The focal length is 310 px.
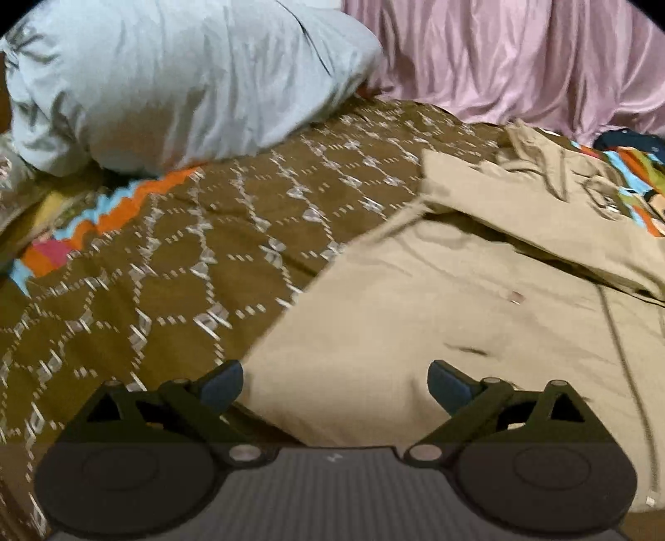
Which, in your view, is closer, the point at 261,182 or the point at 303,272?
the point at 303,272

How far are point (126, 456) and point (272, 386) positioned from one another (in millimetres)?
129

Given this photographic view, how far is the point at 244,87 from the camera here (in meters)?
0.465

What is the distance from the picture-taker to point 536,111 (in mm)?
864

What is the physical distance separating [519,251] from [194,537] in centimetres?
35.5

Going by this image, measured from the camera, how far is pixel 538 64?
0.722 metres

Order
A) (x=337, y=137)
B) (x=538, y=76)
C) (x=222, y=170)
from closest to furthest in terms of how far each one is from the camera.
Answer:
(x=222, y=170)
(x=337, y=137)
(x=538, y=76)

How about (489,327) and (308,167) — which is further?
(308,167)

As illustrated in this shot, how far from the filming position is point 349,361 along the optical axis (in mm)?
194

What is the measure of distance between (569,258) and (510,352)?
0.534 feet

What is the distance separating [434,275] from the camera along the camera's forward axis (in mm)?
261

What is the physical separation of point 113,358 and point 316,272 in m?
0.188

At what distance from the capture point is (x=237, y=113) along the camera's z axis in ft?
1.571

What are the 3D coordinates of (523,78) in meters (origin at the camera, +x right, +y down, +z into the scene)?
(0.650, -0.726, 0.732)

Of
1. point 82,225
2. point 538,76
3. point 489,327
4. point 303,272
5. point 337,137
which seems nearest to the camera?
point 489,327

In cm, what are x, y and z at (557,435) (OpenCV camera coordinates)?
(5.4, 3.6, 5.4)

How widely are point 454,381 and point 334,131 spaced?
61.7 centimetres

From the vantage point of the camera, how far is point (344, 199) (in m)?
0.380

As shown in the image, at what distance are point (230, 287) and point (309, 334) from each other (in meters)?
0.097

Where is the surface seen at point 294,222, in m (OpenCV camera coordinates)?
(-0.046, -0.076, 0.343)

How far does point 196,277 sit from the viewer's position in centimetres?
27.2

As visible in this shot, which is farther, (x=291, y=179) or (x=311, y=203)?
(x=291, y=179)

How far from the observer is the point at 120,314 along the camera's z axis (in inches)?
9.14
